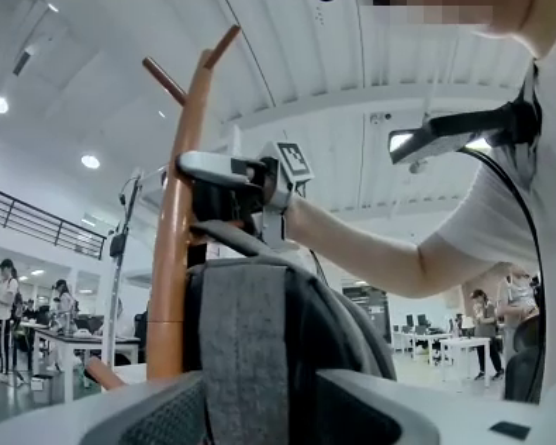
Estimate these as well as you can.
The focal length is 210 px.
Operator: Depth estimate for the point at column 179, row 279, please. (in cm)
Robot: Looks like 15.6 cm.
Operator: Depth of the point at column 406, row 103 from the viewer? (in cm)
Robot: 141.1 cm, roughly.
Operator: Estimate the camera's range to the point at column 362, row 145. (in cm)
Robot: Roughly 204.6 cm.
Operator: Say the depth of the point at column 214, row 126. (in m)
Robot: 1.764 m or so.
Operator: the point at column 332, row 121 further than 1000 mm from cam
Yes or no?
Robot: Yes.
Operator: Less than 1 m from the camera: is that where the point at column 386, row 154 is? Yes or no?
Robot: No.
